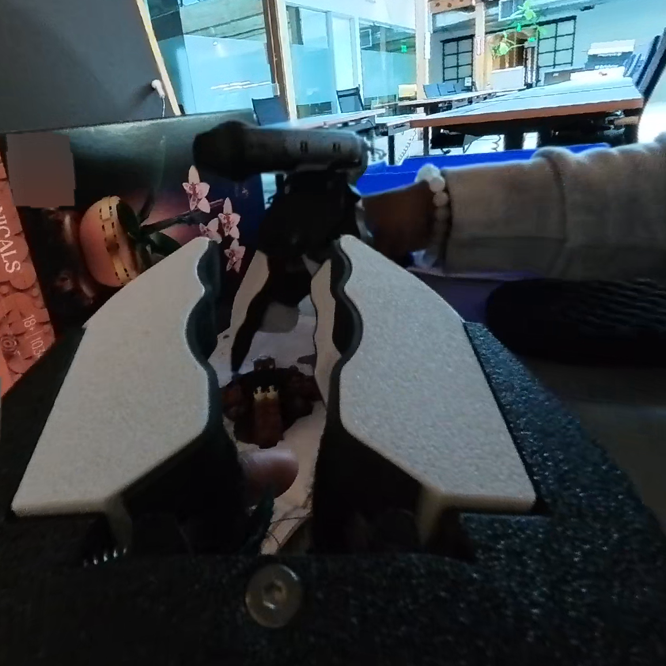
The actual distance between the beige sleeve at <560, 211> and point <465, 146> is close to 184.2 cm.
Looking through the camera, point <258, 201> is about 43.0 cm away.
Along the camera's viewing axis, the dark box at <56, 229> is 25.9 cm out.
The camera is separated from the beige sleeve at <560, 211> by 31.4 cm.
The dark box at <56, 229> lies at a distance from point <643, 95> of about 208.1 cm.
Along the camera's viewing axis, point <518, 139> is 182.6 cm out.
